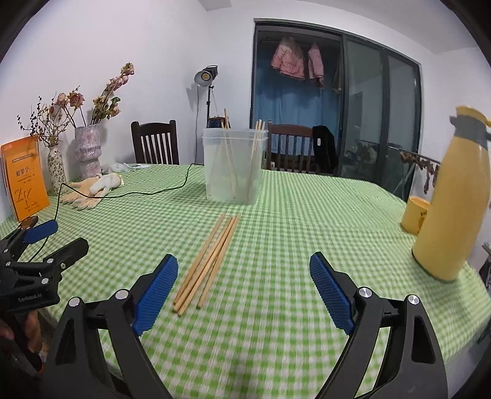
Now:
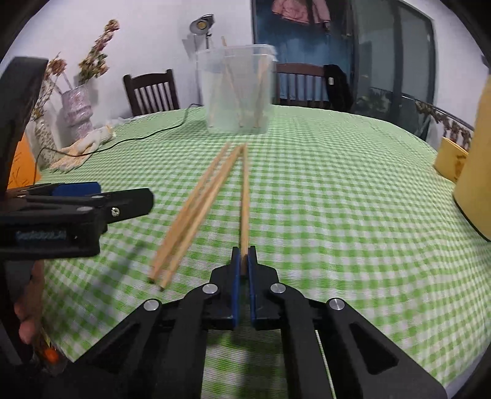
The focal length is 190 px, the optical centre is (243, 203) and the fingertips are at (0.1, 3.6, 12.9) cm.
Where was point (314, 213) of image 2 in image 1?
[281, 281]
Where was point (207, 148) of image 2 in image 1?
[206, 216]
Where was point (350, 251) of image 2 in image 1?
[304, 315]
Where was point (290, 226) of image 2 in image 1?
[262, 294]
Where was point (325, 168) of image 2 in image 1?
[296, 239]
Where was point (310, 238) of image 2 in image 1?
[275, 304]
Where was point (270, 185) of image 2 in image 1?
[252, 255]
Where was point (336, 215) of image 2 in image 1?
[298, 283]
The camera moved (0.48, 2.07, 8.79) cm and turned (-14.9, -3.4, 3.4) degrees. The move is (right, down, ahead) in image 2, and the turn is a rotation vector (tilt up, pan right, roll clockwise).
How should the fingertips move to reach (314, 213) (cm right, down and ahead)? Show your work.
In image 1: (281, 281)
Lens distortion: small
Without the rotation = (281, 281) rotated by (14.9, 3.4, -3.4) degrees = (293, 226)
Disparity in x = 293 - 314 = -21 px
Pixels from centre = 293 - 243 = 50 px
Depth = (focal length × move right - pixels from centre × move ahead) / disparity = (190 × 0.48 - 50 × 8.79) / (-21) = (91.2 - 439.5) / (-21) = -348.3 / (-21) = 16.6 cm
Right of the camera ≈ 6.6 cm
Down from the camera ≈ 0.9 cm
Offset = (right, down, depth) - fingertips = (6.6, 0.9, 16.6) - (0.1, 3.6, 12.9) = (6.5, -2.7, 3.7) cm
Between the fingers? no
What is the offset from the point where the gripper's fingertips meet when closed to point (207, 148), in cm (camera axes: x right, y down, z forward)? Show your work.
In image 1: (206, 216)
Lens distortion: too large to triangulate
Depth by eye ≈ 29.9 cm
Right of the camera ≈ -5.9 cm
Down from the camera ≈ -9.0 cm
Offset = (right, down, depth) - fingertips = (-5.9, -9.0, 29.9) - (0.1, 3.6, 12.9) = (-6.0, -12.6, 17.0) cm
Between the fingers? no
